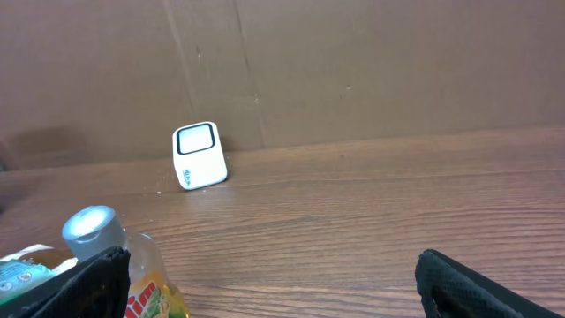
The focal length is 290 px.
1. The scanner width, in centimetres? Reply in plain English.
A grasp on the scanner requires a jaw opening of about 8.9 cm.
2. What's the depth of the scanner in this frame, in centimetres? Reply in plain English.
The scene depth at the scanner is 52.6 cm.
